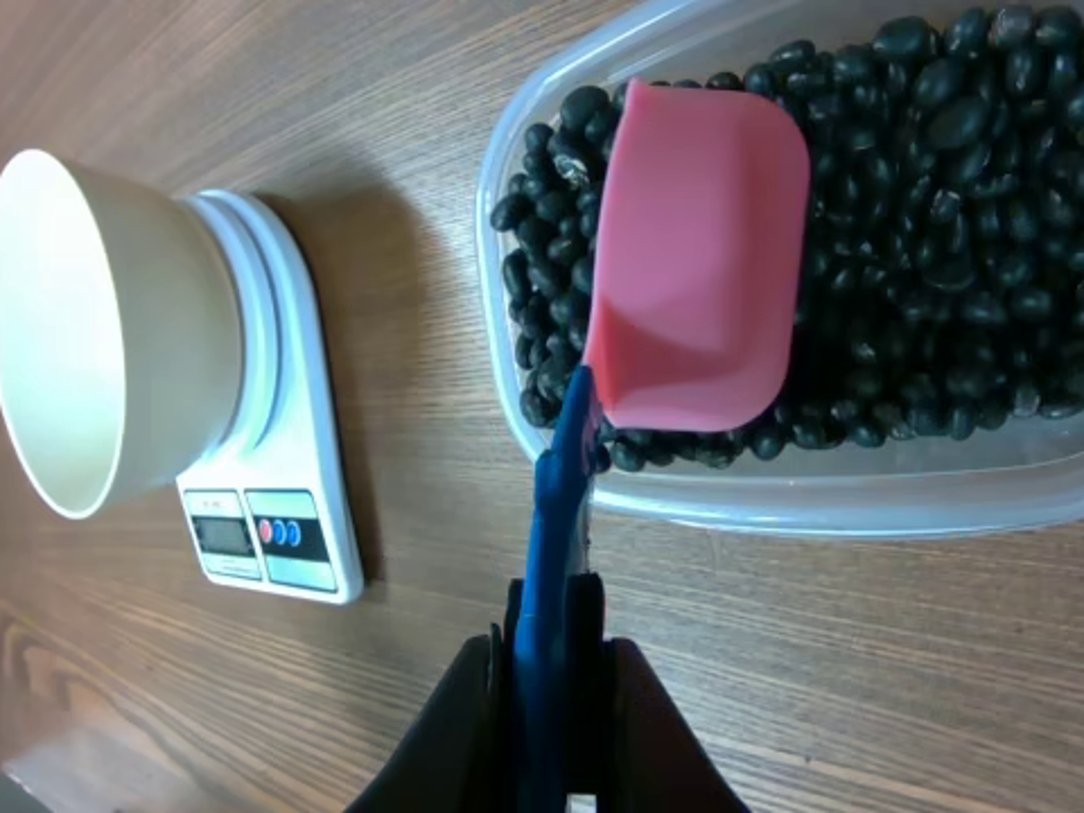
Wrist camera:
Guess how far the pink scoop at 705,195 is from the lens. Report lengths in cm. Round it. 13
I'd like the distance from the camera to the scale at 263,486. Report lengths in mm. 384
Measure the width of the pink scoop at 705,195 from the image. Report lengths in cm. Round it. 4
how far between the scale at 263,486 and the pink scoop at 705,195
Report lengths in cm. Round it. 32
